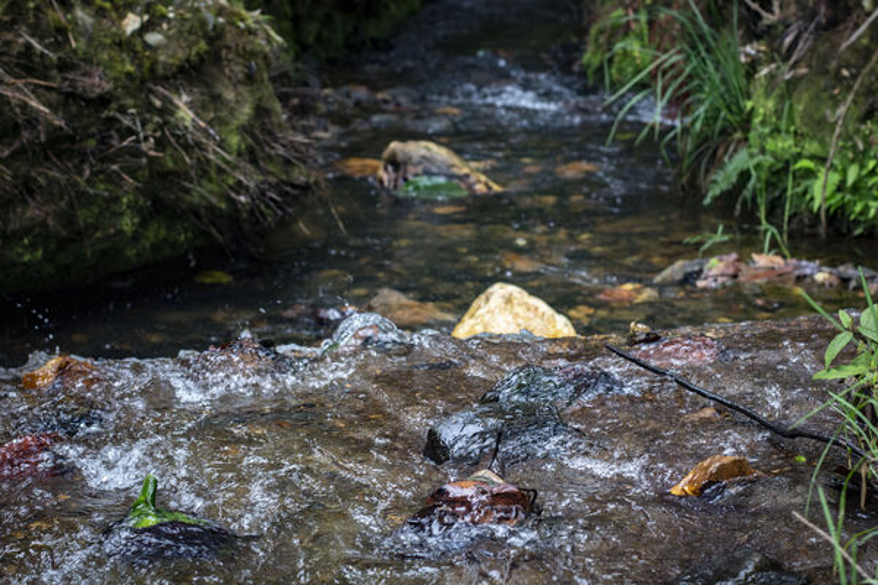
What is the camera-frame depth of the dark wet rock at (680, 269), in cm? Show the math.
Opposite edges: (653, 278), (705, 265)
Actual size across the view ~ 29.7 cm
Apparent size = sqrt((705 - 653)**2 + (278 - 265)**2) = 54 px
Focal length ~ 790 px
Depth = focal length * actual size / apparent size = 790 * 29.7 / 54 = 434.5 cm
